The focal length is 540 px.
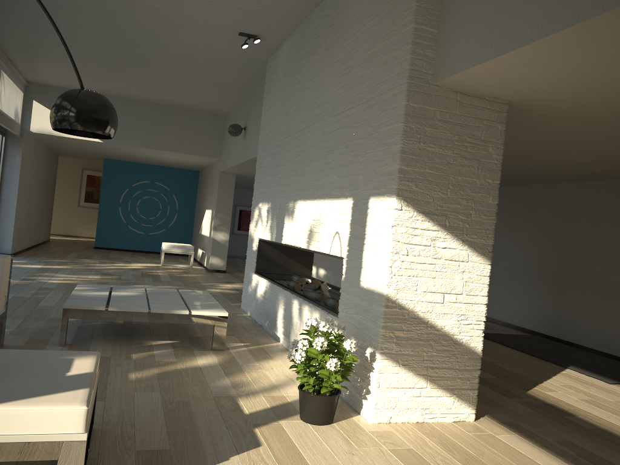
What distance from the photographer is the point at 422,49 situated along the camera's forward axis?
3.05 metres

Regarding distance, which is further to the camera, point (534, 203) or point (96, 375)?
point (534, 203)

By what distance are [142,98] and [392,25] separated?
734cm

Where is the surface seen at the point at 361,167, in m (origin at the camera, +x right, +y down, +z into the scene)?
(0.34, -0.38, 3.51)

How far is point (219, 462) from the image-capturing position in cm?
234

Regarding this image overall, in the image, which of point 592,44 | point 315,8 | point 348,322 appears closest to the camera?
point 592,44

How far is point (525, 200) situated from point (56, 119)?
20.9ft

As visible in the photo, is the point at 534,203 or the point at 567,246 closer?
the point at 567,246

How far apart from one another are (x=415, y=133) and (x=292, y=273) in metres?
3.44

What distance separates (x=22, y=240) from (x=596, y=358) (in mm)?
9655

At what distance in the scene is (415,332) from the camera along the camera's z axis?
3096 mm

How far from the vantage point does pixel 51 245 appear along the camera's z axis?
12602 millimetres

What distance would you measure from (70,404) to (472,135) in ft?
8.20

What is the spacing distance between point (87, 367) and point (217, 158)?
8425mm

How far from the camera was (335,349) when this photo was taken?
115 inches

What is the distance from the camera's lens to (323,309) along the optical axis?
3.94m

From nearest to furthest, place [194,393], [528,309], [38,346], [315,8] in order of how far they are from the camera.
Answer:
[194,393]
[38,346]
[315,8]
[528,309]

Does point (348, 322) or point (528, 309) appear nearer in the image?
point (348, 322)

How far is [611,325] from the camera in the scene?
5.80 meters

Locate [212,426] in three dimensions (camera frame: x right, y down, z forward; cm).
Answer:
(-50, 102, 273)

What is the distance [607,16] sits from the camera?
198cm

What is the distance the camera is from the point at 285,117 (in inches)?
216

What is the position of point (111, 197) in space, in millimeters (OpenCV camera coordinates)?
(-4817, -676, 13003)
